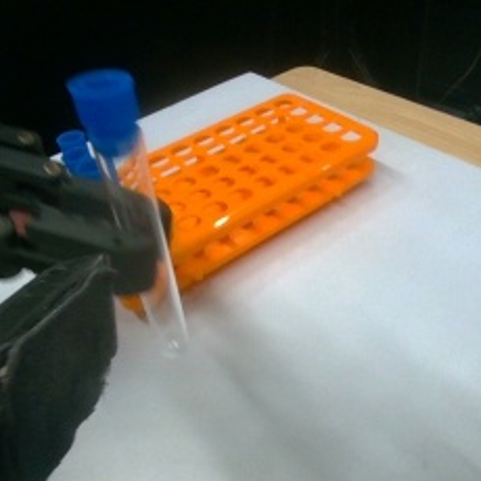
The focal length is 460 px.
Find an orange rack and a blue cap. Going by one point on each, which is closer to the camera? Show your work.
Orange rack: pixel (247, 174), depth ≈ 35.8 cm
Blue cap: pixel (101, 88), depth ≈ 11.6 cm
Compare the depths: 11.6 < 35.8
Answer: blue cap
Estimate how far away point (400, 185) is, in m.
0.398
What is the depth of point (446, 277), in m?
0.317
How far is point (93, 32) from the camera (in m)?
0.977
